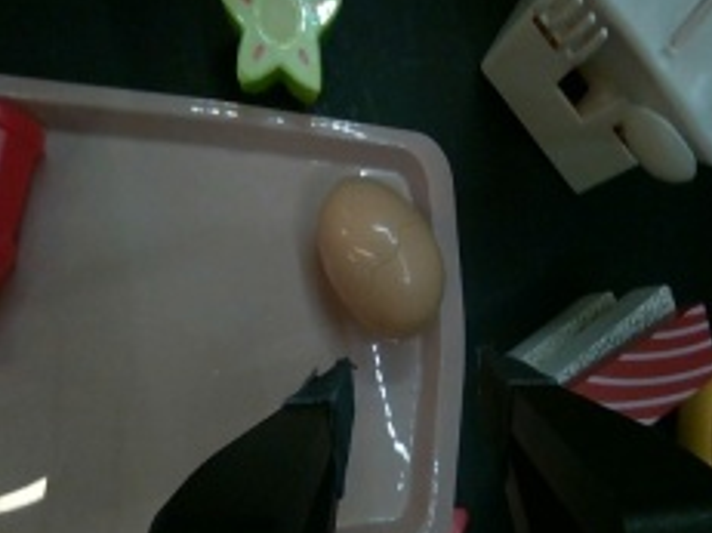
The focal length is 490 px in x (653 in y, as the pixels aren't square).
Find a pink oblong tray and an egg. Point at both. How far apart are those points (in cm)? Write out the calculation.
Pink oblong tray: pixel (183, 300), depth ≈ 19.4 cm
Egg: pixel (383, 251), depth ≈ 18.4 cm
Difference in the image plane ≈ 8.2 cm
Depth difference = 19.4 - 18.4 = 1.0 cm
Straight-line distance = sqrt(difference in the image plane^2 + depth difference^2) = sqrt(8.2^2 + 1.0^2) = 8.3 cm
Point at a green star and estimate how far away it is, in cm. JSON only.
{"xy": [282, 20], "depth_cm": 18.5}
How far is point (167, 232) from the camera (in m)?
0.194
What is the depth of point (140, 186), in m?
0.192
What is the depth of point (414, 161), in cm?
21.9
